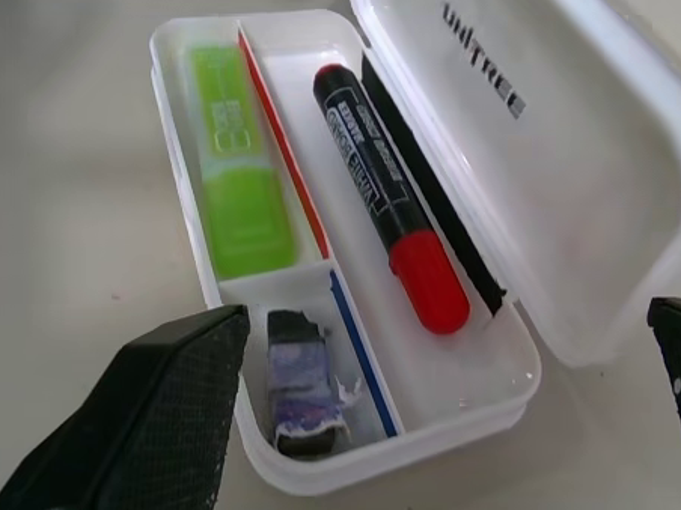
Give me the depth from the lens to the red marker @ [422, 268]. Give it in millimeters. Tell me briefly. That's 190 mm.
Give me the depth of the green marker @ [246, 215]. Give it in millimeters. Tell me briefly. That's 194 mm.
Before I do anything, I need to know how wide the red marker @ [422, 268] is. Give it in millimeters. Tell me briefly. About 17 mm across.
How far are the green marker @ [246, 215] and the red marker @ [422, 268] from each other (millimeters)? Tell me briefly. 60 mm
